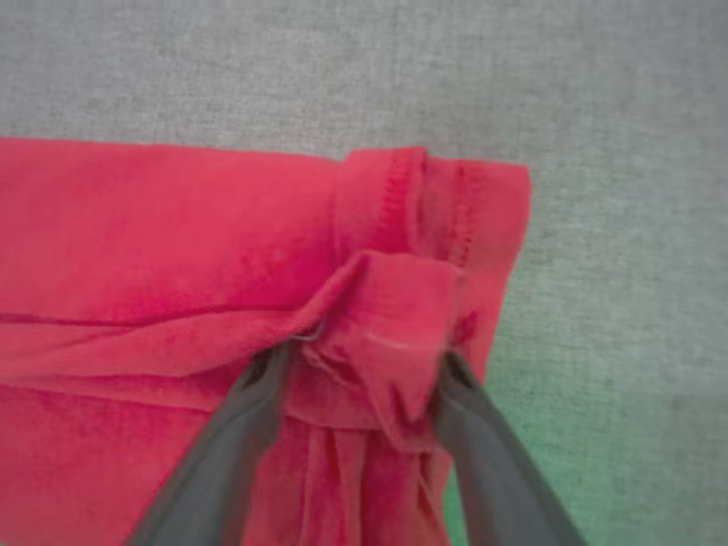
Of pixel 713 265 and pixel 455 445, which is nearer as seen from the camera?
pixel 455 445

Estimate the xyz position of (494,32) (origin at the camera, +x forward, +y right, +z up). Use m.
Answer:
(0.121, 0.042, 0.078)

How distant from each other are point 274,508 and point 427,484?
0.137 feet

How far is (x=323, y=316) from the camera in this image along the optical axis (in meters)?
0.09

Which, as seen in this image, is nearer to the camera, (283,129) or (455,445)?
(455,445)

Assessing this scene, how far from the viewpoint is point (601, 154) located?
11.4cm

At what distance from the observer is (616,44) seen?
12.0 cm

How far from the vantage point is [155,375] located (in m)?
0.10

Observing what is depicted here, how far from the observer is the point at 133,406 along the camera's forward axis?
10.3cm

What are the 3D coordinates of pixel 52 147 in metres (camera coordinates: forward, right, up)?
(0.114, -0.100, 0.041)

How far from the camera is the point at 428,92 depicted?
118mm

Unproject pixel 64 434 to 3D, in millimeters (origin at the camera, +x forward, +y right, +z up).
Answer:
(103, -88, -47)

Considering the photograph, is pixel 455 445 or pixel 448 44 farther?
pixel 448 44

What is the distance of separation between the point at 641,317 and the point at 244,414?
10.8 cm

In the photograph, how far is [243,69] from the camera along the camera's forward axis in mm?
122

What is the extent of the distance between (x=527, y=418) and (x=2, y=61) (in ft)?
0.71

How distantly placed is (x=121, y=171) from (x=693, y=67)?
0.18m

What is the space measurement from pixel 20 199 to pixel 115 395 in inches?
2.77

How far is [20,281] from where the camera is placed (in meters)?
0.11

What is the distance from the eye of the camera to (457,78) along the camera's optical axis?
4.67 inches

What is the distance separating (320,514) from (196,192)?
0.10m
